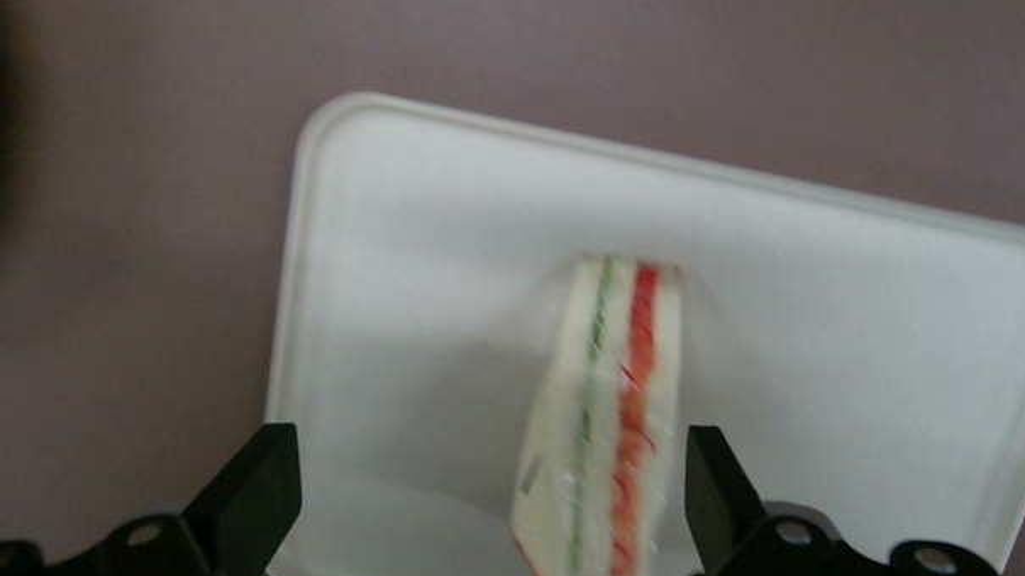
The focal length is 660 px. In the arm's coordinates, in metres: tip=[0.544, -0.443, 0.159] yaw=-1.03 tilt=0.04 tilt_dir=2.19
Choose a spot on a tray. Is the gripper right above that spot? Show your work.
Tray: pixel (407, 234)
Going straight down, the gripper lands at: (531, 279)
Error right in the picture ≈ -0.059 m
Error up in the picture ≈ 0.022 m
Picture right, in the arm's axes = (cos(yaw), sin(yaw)) = (cos(-1.03), sin(-1.03)) = (0.515, -0.857)
Picture up, in the arm's axes = (-sin(yaw), cos(yaw)) = (0.857, 0.515)
Move = error right * picture right + error up * picture up = -0.059 * (0.515, -0.857) + 0.022 * (0.857, 0.515) = (-0.012, 0.062) m
Goal = tip + move = (0.544, -0.443) + (-0.012, 0.062) = (0.532, -0.381) m
Length of the move = sqrt((-0.012)^2 + 0.062^2) = 0.063 m
Lined up (within 0.02 m)? 0.063 >= 0.02, so no
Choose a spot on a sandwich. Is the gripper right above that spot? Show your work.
Sandwich: pixel (610, 444)
Going straight down, the gripper lands at: (531, 279)
Error right in the picture ≈ 0.035 m
Error up in the picture ≈ -0.058 m
Picture right, in the arm's axes = (cos(yaw), sin(yaw)) = (cos(-1.03), sin(-1.03)) = (0.515, -0.857)
Picture up, in the arm's axes = (-sin(yaw), cos(yaw)) = (0.857, 0.515)
Move = error right * picture right + error up * picture up = 0.035 * (0.515, -0.857) + (-0.058) * (0.857, 0.515) = (-0.032, -0.060) m
Goal = tip + move = (0.544, -0.443) + (-0.032, -0.060) = (0.512, -0.503) m
Length of the move = sqrt((-0.032)^2 + (-0.060)^2) = 0.068 m
Lined up (within 0.02 m)? 0.068 >= 0.02, so no
